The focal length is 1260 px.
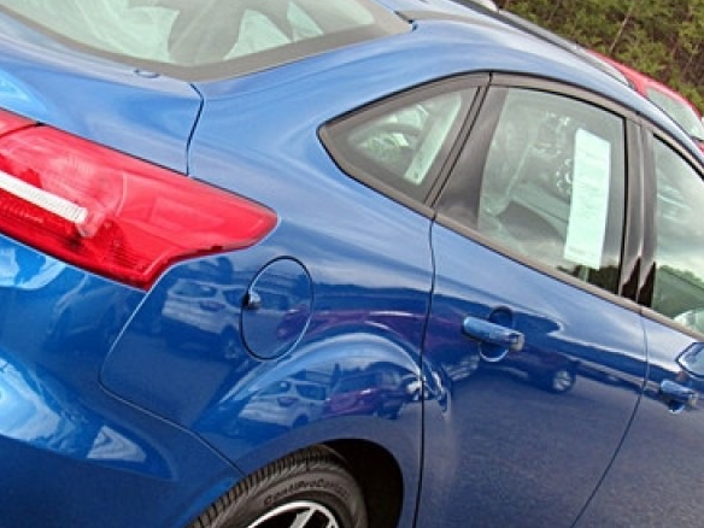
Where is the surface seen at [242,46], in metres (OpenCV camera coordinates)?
(-0.22, -0.44, 2.55)

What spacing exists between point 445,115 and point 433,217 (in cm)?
26

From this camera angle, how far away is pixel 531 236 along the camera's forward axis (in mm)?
3022

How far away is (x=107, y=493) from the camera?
207cm

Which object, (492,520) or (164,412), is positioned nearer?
(164,412)

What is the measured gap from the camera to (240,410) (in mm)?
2190

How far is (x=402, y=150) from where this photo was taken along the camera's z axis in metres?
2.68

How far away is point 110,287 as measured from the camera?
200 centimetres

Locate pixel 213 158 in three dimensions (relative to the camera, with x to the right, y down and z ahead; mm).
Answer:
(-242, -185, 2204)

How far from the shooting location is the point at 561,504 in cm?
321

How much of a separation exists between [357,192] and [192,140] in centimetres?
43

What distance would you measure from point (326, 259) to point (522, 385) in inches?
28.4

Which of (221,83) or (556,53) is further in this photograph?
(556,53)

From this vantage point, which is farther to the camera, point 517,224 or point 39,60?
point 517,224

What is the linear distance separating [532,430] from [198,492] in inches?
39.8

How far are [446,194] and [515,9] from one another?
43035mm

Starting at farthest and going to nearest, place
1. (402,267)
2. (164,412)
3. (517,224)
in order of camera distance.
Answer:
(517,224), (402,267), (164,412)

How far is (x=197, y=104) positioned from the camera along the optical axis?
7.43 feet

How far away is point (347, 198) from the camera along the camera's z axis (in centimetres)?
246

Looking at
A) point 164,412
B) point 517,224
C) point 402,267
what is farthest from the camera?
point 517,224

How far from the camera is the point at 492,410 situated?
9.17 feet

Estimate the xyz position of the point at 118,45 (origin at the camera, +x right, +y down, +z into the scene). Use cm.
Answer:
(-45, -42, 240)

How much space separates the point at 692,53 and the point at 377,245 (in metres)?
48.4
